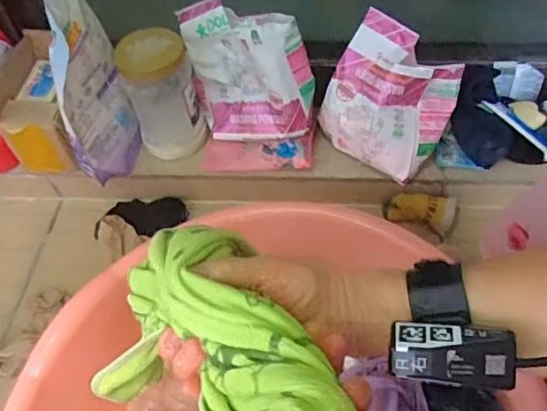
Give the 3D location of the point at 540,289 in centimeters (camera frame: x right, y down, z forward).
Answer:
(16.1, 5.1, 31.6)

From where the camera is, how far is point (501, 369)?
0.954ft

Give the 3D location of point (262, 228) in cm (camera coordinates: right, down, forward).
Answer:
(-1.2, 2.6, 62.3)

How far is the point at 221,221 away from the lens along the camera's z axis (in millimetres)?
620

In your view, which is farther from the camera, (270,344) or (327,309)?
(327,309)

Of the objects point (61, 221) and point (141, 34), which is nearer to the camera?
point (141, 34)

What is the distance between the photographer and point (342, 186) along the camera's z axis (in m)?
0.82

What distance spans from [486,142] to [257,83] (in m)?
0.34

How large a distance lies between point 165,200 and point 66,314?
321 millimetres

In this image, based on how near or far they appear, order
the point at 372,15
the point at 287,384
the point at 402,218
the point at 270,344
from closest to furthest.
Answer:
the point at 287,384
the point at 270,344
the point at 372,15
the point at 402,218

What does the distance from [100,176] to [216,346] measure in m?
0.55

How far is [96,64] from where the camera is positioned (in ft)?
2.47

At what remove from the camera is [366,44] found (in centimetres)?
73.9

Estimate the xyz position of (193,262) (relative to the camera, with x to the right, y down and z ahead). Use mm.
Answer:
(-51, 36, 347)

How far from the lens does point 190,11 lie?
0.78 meters

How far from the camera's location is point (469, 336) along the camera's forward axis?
0.30 metres

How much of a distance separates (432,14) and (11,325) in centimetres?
95.3

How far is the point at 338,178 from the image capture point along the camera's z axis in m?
0.81

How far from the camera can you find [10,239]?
0.86 meters

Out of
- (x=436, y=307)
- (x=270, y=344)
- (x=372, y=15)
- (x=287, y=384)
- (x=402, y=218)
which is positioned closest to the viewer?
(x=287, y=384)

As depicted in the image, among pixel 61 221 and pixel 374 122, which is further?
pixel 61 221

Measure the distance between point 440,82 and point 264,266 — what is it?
0.47 m

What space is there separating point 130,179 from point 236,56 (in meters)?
0.26
